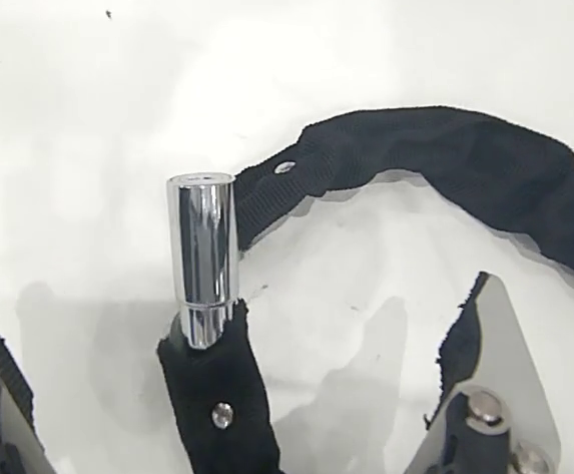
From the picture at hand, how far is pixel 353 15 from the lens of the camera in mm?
194

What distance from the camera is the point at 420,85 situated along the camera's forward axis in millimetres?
191

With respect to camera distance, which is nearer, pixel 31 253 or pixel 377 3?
pixel 31 253

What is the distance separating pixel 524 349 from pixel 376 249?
0.240 feet

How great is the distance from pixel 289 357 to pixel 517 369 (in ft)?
0.25

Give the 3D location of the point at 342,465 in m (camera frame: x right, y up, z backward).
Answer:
(0.018, -0.074, -0.154)

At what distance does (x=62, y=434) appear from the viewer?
0.14 meters

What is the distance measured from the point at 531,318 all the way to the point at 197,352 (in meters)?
0.12

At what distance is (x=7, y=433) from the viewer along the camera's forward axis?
7.5 centimetres

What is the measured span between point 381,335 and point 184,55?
0.12 meters

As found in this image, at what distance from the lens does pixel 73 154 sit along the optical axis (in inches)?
6.54

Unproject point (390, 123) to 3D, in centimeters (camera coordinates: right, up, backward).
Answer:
(3.4, 3.8, -16.7)

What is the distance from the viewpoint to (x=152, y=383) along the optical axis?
15.2 centimetres

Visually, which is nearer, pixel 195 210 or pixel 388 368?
pixel 195 210

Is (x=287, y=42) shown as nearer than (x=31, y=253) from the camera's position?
No

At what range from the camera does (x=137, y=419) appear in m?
0.15

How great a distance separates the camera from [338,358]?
0.16m
